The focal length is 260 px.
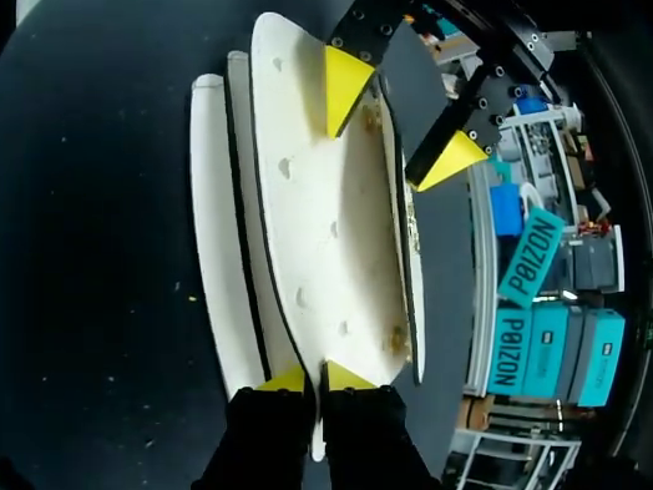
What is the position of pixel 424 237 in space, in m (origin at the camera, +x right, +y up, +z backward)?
(0.121, 0.010, -0.312)

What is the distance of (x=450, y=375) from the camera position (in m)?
0.384

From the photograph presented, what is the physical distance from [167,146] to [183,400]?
131 millimetres

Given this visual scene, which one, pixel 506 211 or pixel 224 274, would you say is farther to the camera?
pixel 506 211

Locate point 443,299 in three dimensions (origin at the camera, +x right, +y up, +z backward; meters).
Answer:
(0.169, -0.076, -0.349)

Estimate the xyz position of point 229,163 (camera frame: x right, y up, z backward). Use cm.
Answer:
(-5.1, 4.4, -12.9)

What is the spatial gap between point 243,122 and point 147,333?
0.381ft

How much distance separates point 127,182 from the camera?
0.317 feet

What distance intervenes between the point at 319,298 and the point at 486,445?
331.2 centimetres

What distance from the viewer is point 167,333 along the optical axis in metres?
0.105

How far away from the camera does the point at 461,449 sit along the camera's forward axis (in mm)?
2232

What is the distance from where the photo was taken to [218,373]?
4.73 inches

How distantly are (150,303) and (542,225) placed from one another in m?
1.038

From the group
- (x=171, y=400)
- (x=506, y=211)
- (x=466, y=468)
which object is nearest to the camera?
(x=171, y=400)

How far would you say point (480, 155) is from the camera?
0.357ft

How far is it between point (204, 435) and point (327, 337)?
92mm

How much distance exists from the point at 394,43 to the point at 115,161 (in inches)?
18.47

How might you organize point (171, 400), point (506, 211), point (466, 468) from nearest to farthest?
point (171, 400) < point (506, 211) < point (466, 468)

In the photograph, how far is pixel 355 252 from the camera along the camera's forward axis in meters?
0.134

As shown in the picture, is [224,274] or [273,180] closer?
[273,180]

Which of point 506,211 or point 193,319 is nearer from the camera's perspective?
point 193,319

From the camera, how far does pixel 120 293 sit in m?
0.091

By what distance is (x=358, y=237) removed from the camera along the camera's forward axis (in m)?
0.137
